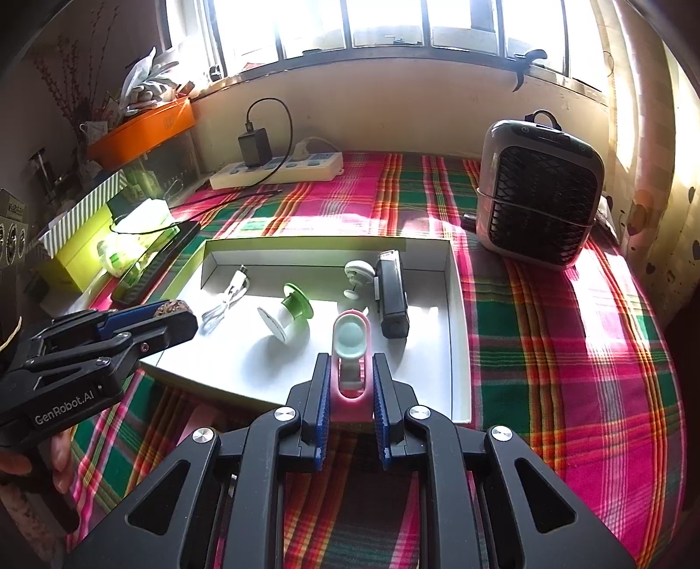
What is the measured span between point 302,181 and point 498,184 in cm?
30.8

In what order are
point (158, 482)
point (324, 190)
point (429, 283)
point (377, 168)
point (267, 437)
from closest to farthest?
point (158, 482), point (267, 437), point (429, 283), point (324, 190), point (377, 168)

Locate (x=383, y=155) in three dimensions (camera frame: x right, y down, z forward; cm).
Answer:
(6.7, -26.1, 46.0)

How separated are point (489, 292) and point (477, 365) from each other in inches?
2.93

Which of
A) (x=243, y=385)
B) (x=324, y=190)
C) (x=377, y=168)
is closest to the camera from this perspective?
(x=243, y=385)

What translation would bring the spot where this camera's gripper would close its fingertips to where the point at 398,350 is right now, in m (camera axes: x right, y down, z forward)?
(0.034, 0.004, 0.054)

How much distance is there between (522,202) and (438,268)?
0.098 metres

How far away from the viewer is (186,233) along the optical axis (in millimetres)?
321

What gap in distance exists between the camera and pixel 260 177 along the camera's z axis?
1.379ft

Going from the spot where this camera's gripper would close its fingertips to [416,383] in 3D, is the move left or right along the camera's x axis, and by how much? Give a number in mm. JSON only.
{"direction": "right", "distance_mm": 44}

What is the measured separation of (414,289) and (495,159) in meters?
0.133

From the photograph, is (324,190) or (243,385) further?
(324,190)

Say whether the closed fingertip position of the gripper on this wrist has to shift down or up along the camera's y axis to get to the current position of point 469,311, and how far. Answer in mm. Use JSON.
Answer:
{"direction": "up", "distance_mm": 22}

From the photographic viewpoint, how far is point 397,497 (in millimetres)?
118

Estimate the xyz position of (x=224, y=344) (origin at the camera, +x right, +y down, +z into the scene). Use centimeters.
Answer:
(-10.2, 4.2, 20.3)

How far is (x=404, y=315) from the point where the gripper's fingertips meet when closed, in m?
0.060

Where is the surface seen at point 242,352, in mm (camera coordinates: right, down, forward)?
(-82, 46, 196)

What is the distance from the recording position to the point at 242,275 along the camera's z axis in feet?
0.773

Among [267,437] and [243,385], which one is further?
[243,385]

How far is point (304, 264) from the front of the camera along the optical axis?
0.832ft

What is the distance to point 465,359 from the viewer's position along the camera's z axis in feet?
0.447

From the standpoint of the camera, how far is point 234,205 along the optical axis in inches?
15.24

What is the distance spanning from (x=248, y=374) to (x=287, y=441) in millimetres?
126

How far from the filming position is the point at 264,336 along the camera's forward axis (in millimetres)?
204

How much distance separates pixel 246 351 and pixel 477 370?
0.172 m

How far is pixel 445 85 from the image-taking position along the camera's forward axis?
0.347 metres

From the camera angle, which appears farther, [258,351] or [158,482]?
[258,351]
